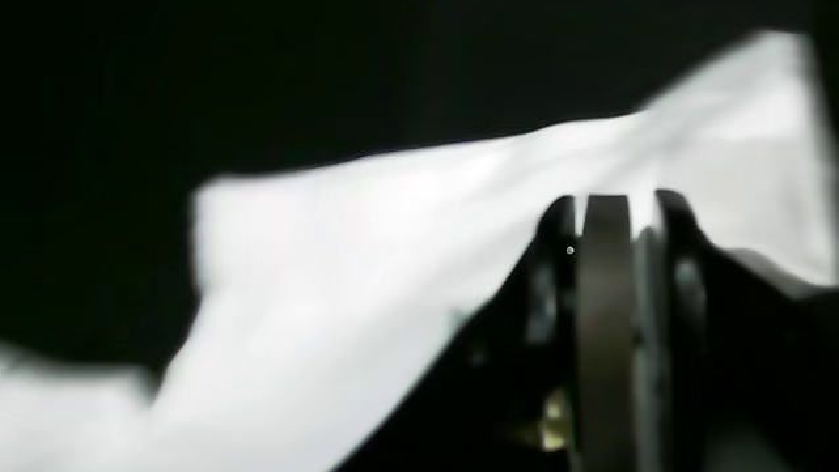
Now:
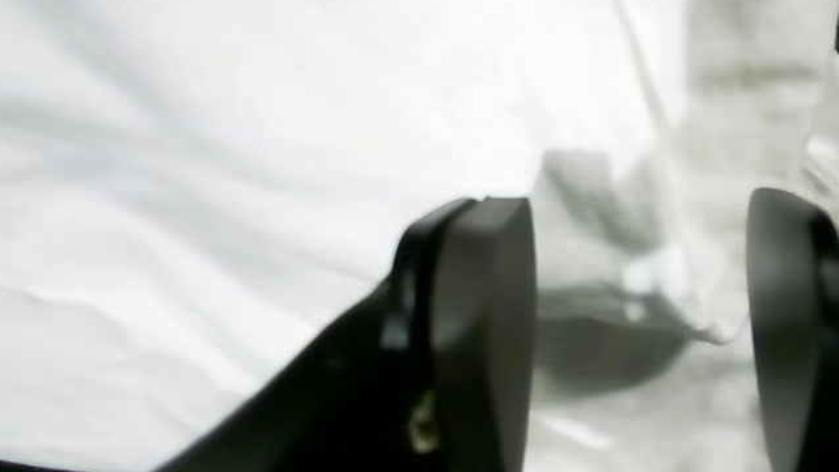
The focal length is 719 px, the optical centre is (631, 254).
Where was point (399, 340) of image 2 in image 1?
on the gripper
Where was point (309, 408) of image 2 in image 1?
on the gripper
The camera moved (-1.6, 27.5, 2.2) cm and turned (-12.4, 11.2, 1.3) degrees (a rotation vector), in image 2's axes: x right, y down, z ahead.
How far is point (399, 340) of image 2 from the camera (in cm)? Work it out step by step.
Same point in image 1: it moves with the camera, so can't triangulate
Estimated depth ≈ 7.9 cm
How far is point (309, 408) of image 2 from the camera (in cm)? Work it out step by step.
Same point in image 1: it moves with the camera, so can't triangulate
Estimated depth ≈ 6.7 cm
